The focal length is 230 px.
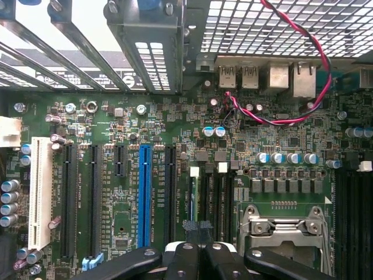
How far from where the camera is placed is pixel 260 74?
181 millimetres

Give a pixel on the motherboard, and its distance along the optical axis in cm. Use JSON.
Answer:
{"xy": [116, 175], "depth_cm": 18.5}

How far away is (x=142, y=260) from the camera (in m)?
0.083

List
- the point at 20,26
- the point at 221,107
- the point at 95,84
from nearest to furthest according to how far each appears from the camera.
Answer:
the point at 20,26, the point at 95,84, the point at 221,107

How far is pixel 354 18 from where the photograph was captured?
0.111 m

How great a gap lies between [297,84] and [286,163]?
6.5 centimetres

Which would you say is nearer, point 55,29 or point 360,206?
point 55,29

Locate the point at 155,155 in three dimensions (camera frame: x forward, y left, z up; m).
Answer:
(0.191, 0.025, -0.011)

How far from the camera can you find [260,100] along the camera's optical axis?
0.633ft

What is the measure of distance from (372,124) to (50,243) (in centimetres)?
29.1

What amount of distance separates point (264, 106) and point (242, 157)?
47 mm

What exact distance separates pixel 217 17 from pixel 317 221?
17.7 cm

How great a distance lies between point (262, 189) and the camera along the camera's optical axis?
7.57 inches

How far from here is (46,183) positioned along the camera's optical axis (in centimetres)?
18.1

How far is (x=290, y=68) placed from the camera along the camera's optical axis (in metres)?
0.170

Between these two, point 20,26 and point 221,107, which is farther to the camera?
point 221,107

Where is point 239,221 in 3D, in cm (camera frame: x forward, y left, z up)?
(19.1, -4.5, -6.5)

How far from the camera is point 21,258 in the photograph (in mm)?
178
